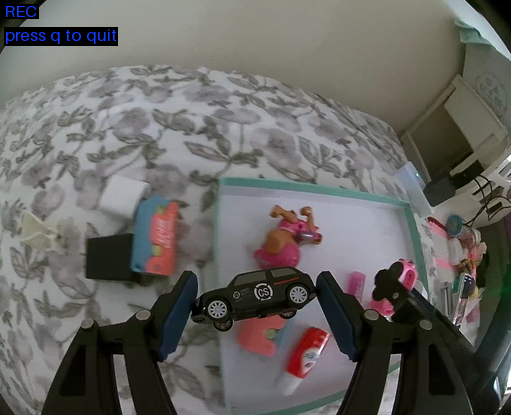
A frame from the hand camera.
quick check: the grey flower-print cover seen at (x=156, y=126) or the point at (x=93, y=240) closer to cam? The point at (x=93, y=240), by the look of it.
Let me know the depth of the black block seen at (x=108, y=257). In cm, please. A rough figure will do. Its depth is about 14 cm.
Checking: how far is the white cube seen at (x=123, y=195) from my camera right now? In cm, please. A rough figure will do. Roughly 17 cm from the viewpoint.
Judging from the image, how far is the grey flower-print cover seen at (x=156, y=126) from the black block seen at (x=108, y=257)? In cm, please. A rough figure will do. Just about 19 cm.
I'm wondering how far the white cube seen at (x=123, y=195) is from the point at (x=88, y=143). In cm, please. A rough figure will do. roughly 14 cm
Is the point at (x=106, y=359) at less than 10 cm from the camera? Yep
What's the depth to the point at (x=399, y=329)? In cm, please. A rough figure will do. Close to 6 cm.
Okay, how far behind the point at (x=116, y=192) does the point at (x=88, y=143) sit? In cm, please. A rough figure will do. 4 cm, approximately.
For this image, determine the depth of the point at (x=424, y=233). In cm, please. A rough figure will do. It's about 30 cm away.
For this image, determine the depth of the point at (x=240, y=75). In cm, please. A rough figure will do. Somewhere near 35 cm.
